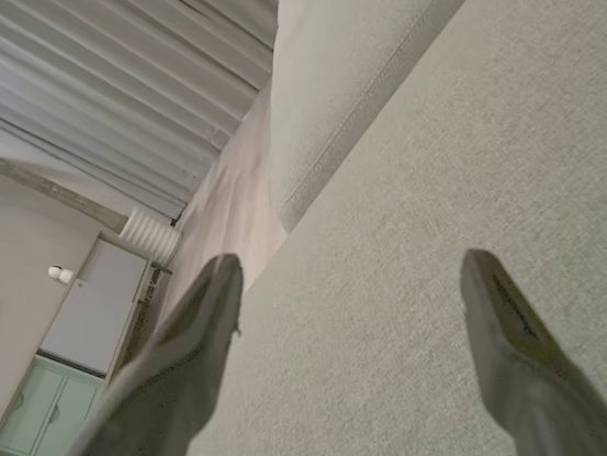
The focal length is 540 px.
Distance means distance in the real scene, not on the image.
est. distance pixel (425, 329) to pixel (570, 228): 7.7 cm
extra camera distance pixel (136, 191) compared to pixel (425, 329): 421.9 cm
depth excess of pixel (80, 279) over pixel (570, 228): 278.0 cm
depth of pixel (524, 253): 20.5 cm
estimated depth of pixel (235, 10): 374.1 cm
pixel (136, 191) to pixel (440, 132) dist: 438.9 cm
d(pixel (80, 279), pixel (524, 253)): 305.6 cm
